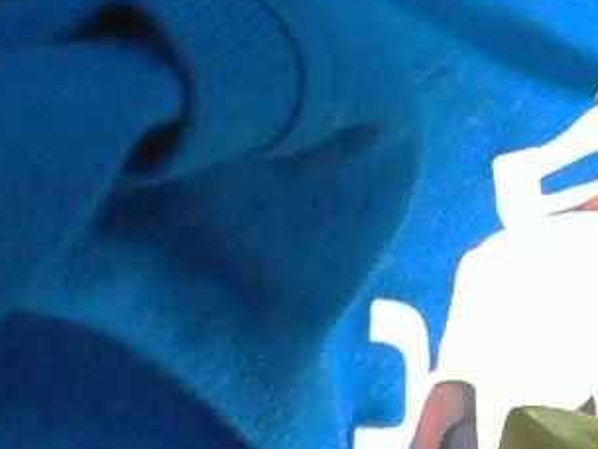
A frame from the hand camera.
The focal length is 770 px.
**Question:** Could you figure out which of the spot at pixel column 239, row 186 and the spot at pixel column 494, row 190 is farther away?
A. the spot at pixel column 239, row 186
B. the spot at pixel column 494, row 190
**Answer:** B.

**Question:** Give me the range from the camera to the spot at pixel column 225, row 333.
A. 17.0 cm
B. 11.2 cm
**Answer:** B.

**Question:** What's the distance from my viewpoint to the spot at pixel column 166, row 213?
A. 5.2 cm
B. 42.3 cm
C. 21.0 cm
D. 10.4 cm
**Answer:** D.

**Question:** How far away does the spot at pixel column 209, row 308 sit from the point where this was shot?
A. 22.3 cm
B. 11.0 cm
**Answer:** B.

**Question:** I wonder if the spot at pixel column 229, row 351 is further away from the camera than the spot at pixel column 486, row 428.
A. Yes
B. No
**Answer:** B.

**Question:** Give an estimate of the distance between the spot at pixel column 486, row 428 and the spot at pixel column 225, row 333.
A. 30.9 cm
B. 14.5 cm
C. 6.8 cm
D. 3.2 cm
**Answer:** C.

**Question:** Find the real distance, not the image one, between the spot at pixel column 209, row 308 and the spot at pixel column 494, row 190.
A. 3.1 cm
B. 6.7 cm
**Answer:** B.

